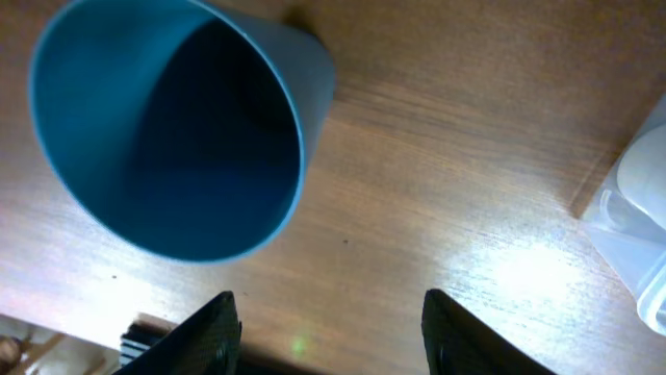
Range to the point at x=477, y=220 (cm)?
28.7 centimeters from the camera.

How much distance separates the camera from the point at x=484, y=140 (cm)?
Estimated at 25.7 centimeters.

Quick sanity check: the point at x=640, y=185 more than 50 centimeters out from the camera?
No.

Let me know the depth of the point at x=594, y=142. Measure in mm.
The camera is 248 millimeters from the point at x=594, y=142.

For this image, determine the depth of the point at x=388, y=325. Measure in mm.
I'd estimate 351 millimeters.

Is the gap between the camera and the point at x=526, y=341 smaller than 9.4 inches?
No.

